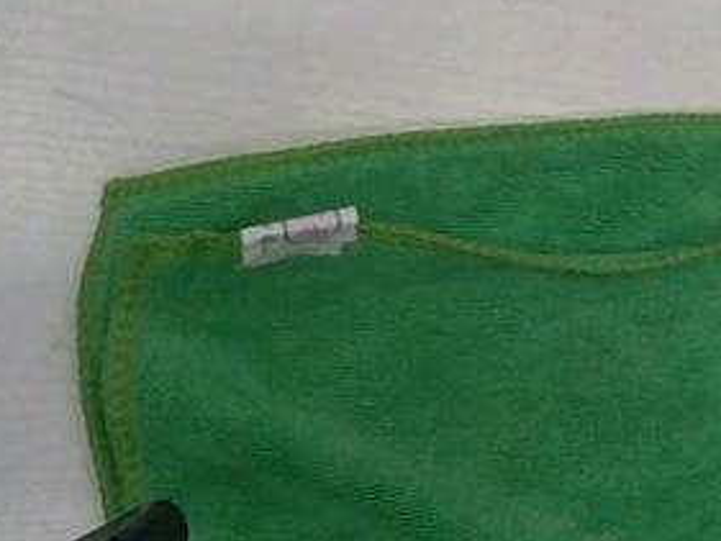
Prompt: Checking: how far is the surface at (x=427, y=262) from my camera right now? Roughly is fine.
Response: 242 mm

Prompt: Give me the range from the camera to the surface at (x=550, y=108). Roughly is fine.
Response: 249 mm

Prompt: How far into the scene is the surface at (x=455, y=342), counting from the camera? Roughly is fine.
Response: 244 mm

Prompt: Find the distance between the surface at (x=183, y=378) and the camera. Roughly is fine.
Response: 235 mm

Prompt: Please tell me the depth of the surface at (x=44, y=324) as seen from the camera. Roughly is fine.
Response: 234 mm

Prompt: How far back from the lens is the surface at (x=370, y=342)? Roughly is fine.
Response: 241 mm

Prompt: Checking: how far is the surface at (x=370, y=391) from my camera right now? Roughly is fine.
Response: 241 mm

